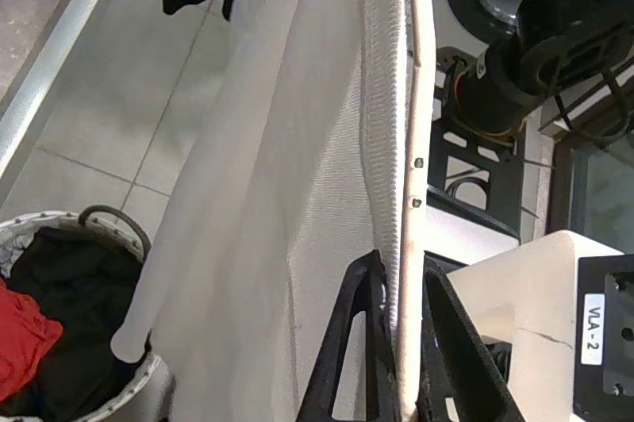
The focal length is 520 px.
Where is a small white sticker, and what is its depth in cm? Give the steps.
Pixel: (591, 353)
Endpoints: (591, 365), (593, 293)
Apparent size = sqrt((593 - 591)^2 + (365 - 293)^2) = 72 px
Actual size: about 3.9 cm
Depth = focal length * actual size / apparent size = 520 * 3.9 / 72 = 28.2 cm
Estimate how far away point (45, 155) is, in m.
1.279
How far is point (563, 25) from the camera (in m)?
0.470
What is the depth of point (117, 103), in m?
1.378
